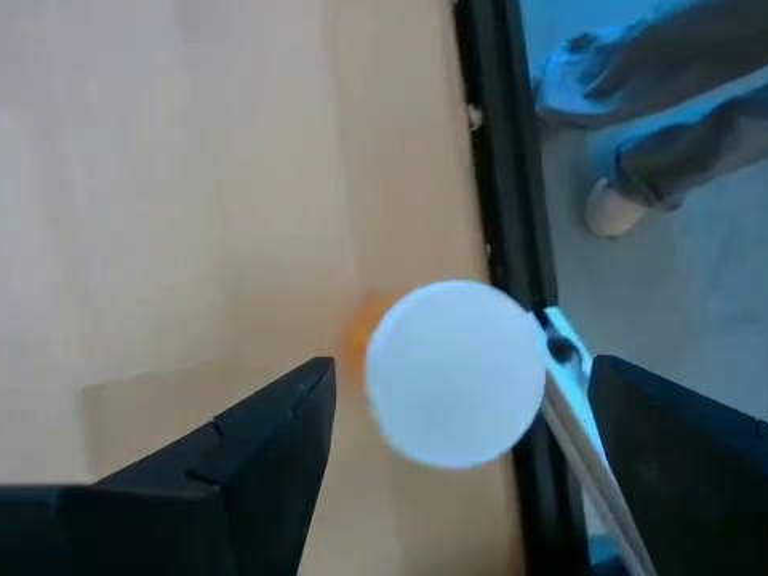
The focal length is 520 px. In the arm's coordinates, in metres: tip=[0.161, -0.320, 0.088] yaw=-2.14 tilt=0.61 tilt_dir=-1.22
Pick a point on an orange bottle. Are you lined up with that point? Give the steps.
Orange bottle: at (452, 372)
Spot straight below the gripper: (433, 381)
Gap right in the picture ≈ 0.005 m
Gap up in the picture ≈ 0.002 m
Picture right, in the arm's axes = (cos(yaw), sin(yaw)) = (cos(-2.14), sin(-2.14)) = (-0.539, -0.842)
Picture up, in the arm's axes = (-sin(yaw), cos(yaw)) = (0.842, -0.539)
Move = gap right × picture right + gap up × picture up = 0.005 × (-0.539, -0.842) + 0.002 × (0.842, -0.539) = (-0.001, -0.005) m
Target = tip + move = (0.161, -0.320) + (-0.001, -0.005) = (0.160, -0.325) m
Distance to move = √((-0.001)² + (-0.005)²) = 0.005 m
Lined up (within 0.02 m)? 0.005 < 0.02, so yes
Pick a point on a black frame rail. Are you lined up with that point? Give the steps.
Black frame rail: at (509, 240)
Spot straight below the gripper: (433, 381)
Gap right in the picture ≈ 0.058 m
Gap up in the picture ≈ 0.050 m
Picture right, in the arm's axes = (cos(yaw), sin(yaw)) = (cos(-2.14), sin(-2.14)) = (-0.539, -0.842)
Picture up, in the arm's axes = (-sin(yaw), cos(yaw)) = (0.842, -0.539)
Move = gap right × picture right + gap up × picture up = 0.058 × (-0.539, -0.842) + 0.050 × (0.842, -0.539) = (0.011, -0.076) m
Target = tip + move = (0.161, -0.320) + (0.011, -0.076) = (0.172, -0.396) m
Distance to move = √(0.011² + (-0.076)²) = 0.077 m
Lined up (within 0.02 m)? 0.077 ≥ 0.02, so no
